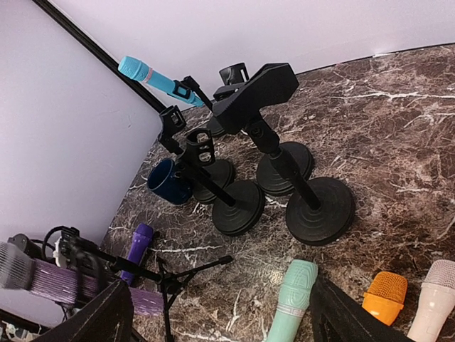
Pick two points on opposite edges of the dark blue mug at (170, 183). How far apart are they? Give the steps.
Real size ≈ 11.7 cm
Endpoints: (154, 167), (187, 200)
Size in the image = √((187 - 154)² + (200 - 167)²) = 47 px
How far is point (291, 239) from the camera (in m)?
0.35
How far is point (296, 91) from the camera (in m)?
0.55
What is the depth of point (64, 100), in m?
0.73
